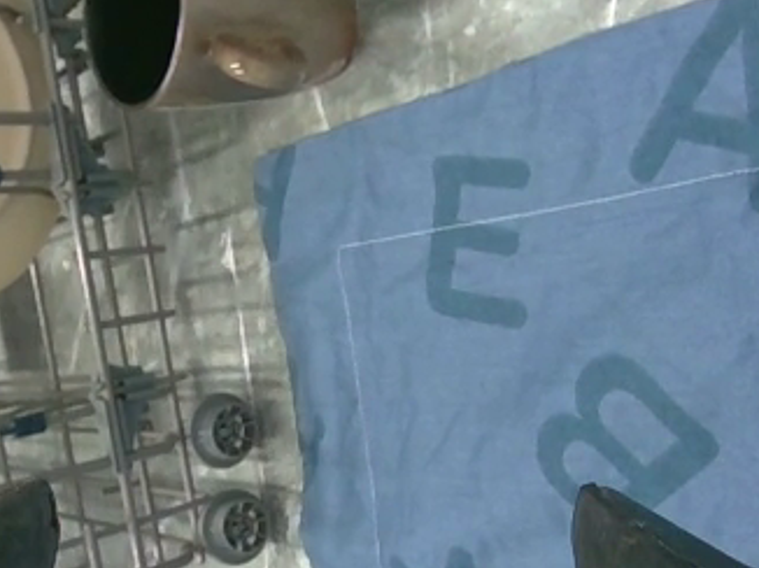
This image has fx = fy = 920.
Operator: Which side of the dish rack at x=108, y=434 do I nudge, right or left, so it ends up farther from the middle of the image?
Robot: Right.
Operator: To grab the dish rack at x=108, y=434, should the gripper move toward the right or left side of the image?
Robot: Left.
